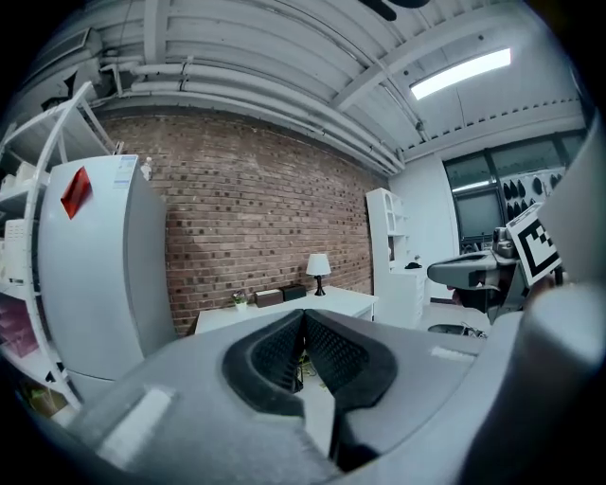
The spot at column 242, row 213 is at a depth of 4 feet.
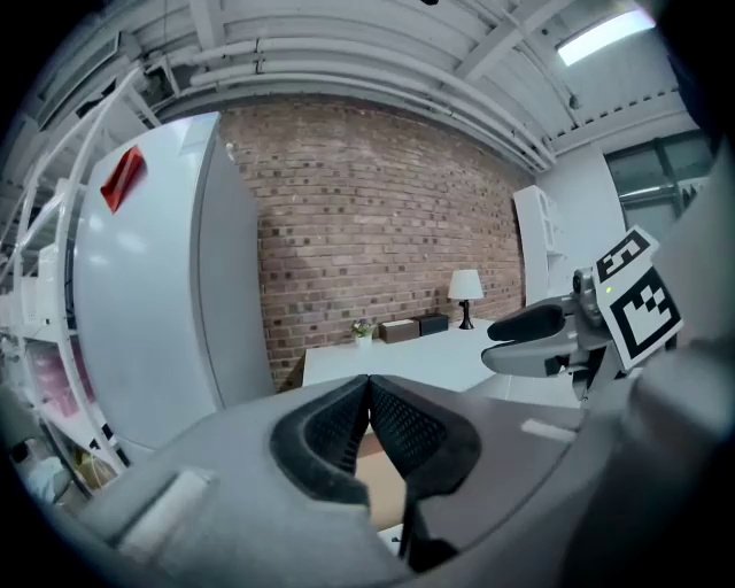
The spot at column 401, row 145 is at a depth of 4 feet.
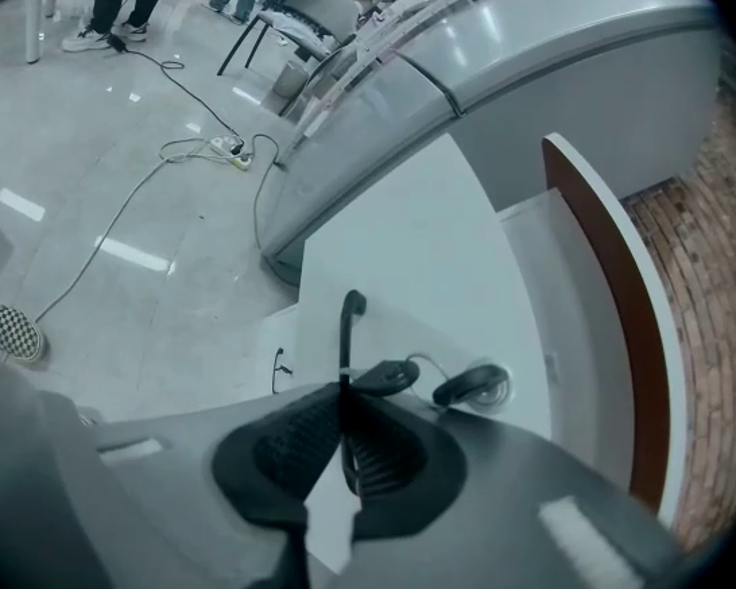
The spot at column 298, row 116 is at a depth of 4 feet.
